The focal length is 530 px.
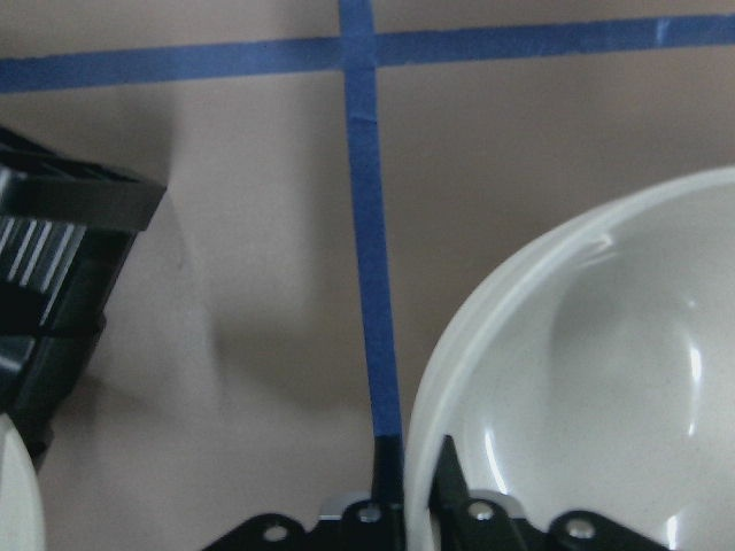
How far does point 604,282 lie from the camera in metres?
0.170

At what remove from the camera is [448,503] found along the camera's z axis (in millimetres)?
120

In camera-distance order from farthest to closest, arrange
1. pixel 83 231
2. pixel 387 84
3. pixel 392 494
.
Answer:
pixel 387 84, pixel 83 231, pixel 392 494

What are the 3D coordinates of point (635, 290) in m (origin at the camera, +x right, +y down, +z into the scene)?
(0.085, 0.004, 0.172)

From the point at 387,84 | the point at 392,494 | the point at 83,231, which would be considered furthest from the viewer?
the point at 387,84

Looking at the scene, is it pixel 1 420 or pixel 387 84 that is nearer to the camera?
pixel 1 420

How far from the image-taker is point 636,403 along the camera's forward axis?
18.2cm

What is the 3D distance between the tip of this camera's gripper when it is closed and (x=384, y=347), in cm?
4.1

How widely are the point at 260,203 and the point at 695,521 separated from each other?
0.593 feet

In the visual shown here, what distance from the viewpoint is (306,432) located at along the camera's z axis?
0.184 metres

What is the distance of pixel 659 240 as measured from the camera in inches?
6.35

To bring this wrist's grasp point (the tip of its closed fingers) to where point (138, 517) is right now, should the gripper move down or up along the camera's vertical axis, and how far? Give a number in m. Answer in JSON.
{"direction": "down", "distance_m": 0.025}

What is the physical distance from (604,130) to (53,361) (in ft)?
0.602

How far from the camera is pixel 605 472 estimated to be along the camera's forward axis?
18.4cm

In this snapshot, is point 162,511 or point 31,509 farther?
point 162,511

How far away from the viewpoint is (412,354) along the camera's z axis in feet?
0.603

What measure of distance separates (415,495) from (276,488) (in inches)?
2.98

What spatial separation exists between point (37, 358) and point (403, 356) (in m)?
0.109

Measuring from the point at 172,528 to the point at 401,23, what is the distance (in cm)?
18.4

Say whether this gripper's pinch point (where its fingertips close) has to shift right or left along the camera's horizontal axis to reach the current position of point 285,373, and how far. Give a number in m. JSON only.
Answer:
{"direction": "left", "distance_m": 0.041}

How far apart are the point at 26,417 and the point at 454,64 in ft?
0.532

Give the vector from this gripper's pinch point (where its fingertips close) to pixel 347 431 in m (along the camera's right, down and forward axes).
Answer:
(-0.020, -0.004, 0.025)

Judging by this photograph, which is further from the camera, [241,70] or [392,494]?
[241,70]

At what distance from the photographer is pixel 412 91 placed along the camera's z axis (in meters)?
0.169

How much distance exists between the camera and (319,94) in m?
0.166

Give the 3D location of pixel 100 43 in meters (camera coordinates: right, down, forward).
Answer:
(-0.080, -0.070, 0.158)

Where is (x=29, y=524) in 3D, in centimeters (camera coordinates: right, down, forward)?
(-9.3, 6.7, 14.4)
